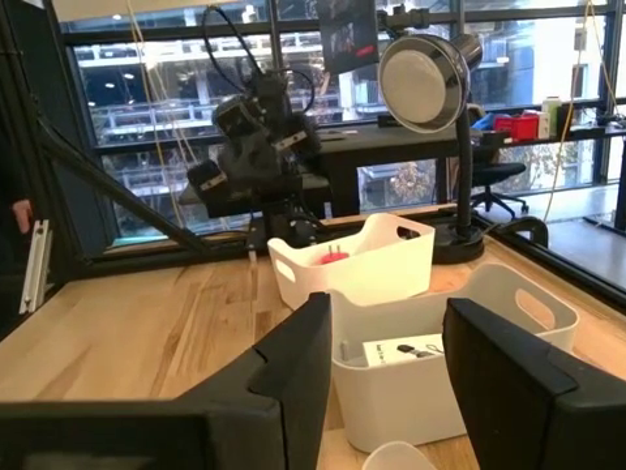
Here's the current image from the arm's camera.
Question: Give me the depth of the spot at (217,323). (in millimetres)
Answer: 545 millimetres.

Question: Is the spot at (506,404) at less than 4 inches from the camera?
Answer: Yes.

